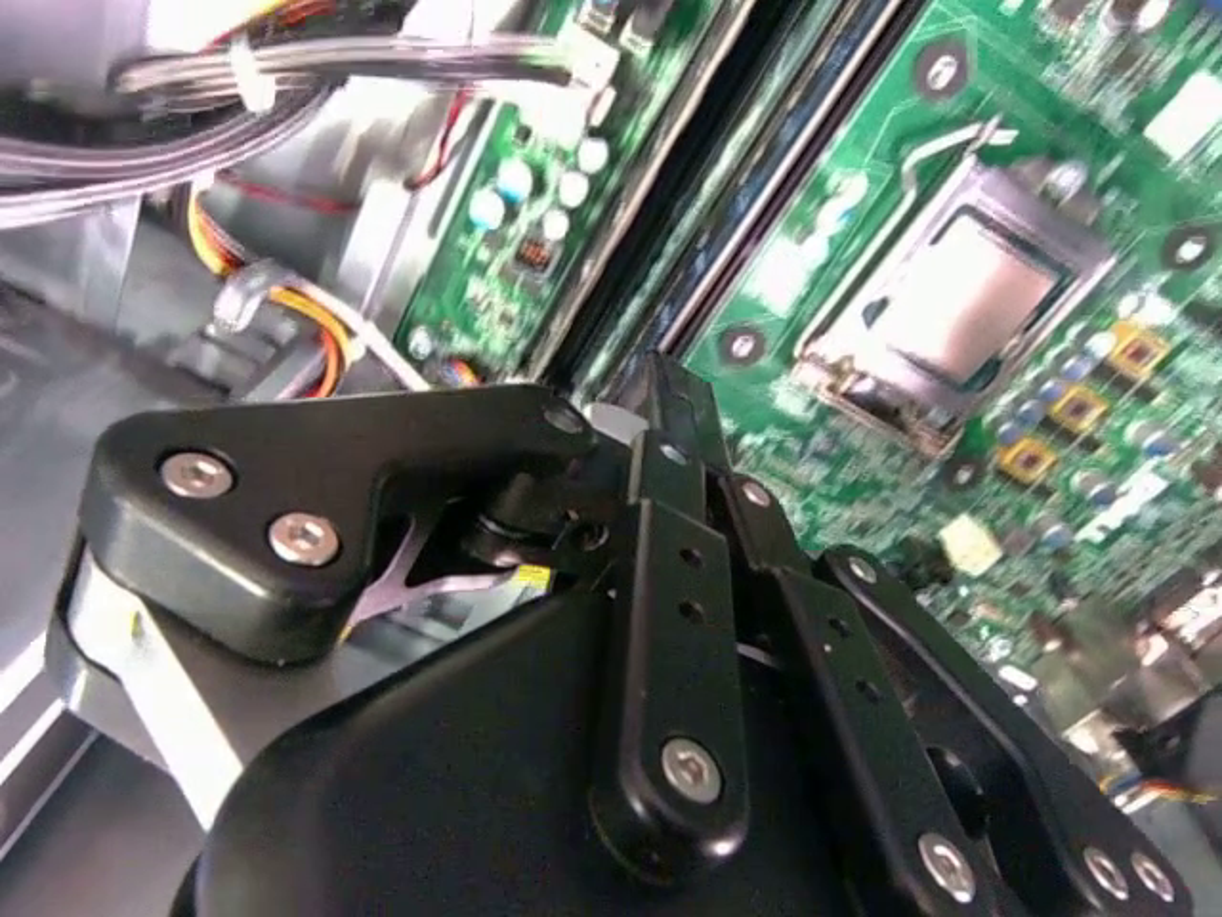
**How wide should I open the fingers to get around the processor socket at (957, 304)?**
Close to 7 cm.

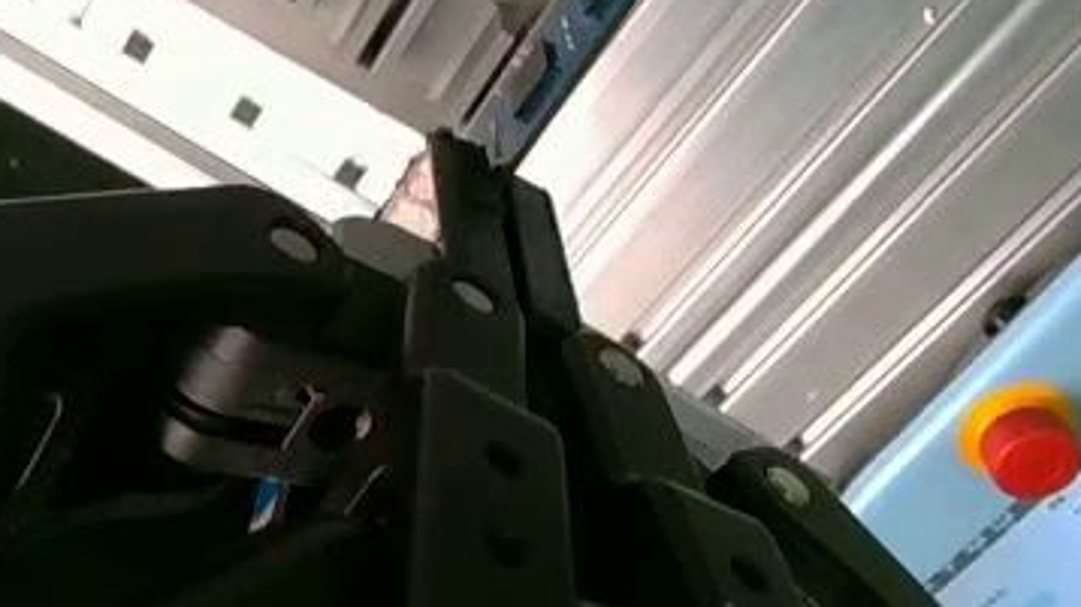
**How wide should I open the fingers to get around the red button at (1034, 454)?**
Close to 3 cm.

